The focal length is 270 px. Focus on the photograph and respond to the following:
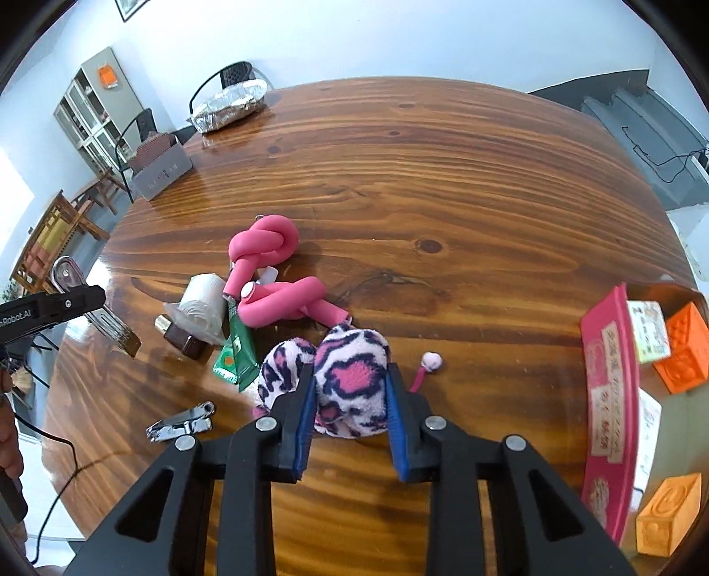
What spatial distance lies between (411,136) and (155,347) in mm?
385

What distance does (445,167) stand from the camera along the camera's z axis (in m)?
0.260

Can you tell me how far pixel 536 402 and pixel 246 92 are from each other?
777mm

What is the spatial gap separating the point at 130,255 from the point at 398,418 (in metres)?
0.416

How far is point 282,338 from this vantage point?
0.197 meters

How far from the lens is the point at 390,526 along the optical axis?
0.124m

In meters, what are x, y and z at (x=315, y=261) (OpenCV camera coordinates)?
(-0.028, -0.034, 0.225)

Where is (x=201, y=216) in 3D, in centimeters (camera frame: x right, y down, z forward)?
(-18.4, -10.7, 29.4)

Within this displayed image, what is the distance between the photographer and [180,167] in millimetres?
366

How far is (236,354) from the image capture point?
168mm

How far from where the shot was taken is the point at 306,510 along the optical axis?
0.136 metres

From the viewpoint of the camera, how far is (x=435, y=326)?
0.182m

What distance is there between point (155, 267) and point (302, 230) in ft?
0.645

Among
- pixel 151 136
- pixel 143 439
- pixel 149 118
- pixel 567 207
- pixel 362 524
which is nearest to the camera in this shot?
pixel 362 524

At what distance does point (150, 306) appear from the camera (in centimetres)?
24.2

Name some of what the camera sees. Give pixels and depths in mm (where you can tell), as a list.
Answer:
- small brown bottle [179,339]: 189 mm
- green tube [239,354]: 166 mm
- white roll [201,306]: 176 mm
- pink-walled box [607,398]
- nail clipper [181,427]: 165 mm
- pink leopard-print plush scrunchie [349,376]: 100 mm

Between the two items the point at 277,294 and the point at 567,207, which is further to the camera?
the point at 567,207

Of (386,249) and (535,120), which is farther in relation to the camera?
(535,120)
